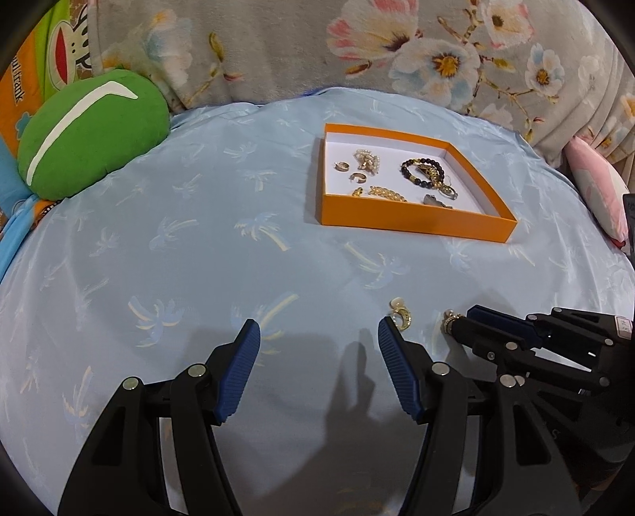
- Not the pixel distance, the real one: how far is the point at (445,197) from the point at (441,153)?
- 5.4in
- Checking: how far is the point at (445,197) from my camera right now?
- 10.4in
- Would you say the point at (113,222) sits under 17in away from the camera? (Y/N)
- Y
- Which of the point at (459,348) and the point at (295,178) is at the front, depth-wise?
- The point at (459,348)
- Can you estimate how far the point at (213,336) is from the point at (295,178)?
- 7.6in
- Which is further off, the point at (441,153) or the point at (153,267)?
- The point at (441,153)
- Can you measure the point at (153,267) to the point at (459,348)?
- 9.3in
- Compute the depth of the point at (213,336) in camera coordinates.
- 5.3in
